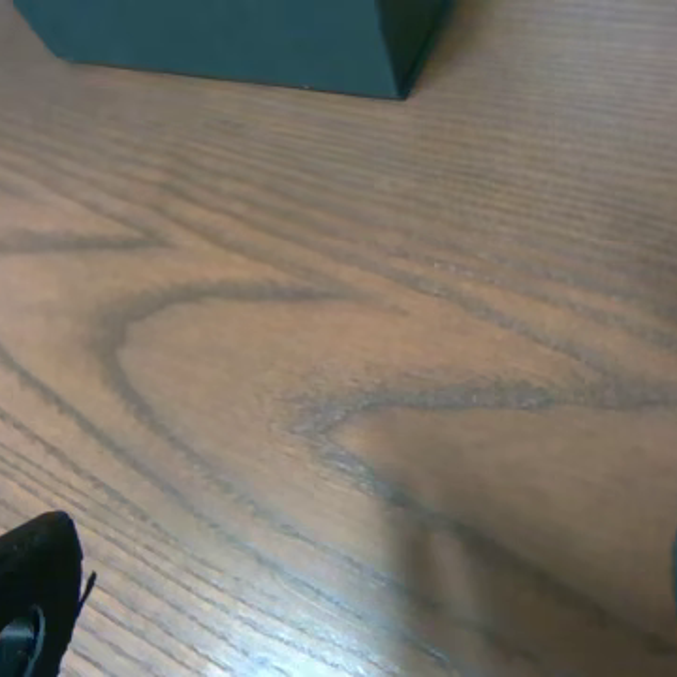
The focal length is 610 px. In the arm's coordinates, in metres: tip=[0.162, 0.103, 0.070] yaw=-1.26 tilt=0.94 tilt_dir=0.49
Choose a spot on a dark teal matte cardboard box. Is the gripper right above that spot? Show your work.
Dark teal matte cardboard box: at (333, 46)
Where the gripper would land: (441, 604)
Gap right in the image ≈ -0.028 m
Gap up in the image ≈ 0.200 m
Image right, in the arm's axes = (cos(yaw), sin(yaw)) = (cos(-1.26), sin(-1.26)) = (0.306, -0.952)
Image up, in the arm's axes = (-sin(yaw), cos(yaw)) = (0.952, 0.306)
Move = gap right × image right + gap up × image up = -0.028 × (0.306, -0.952) + 0.200 × (0.952, 0.306) = (0.182, 0.088) m
Goal = tip + move = (0.162, 0.103) + (0.182, 0.088) = (0.344, 0.191) m
Length of the move = √(0.182² + 0.088²) = 0.202 m
Lined up (within 0.02 m)? 0.202 ≥ 0.02, so no
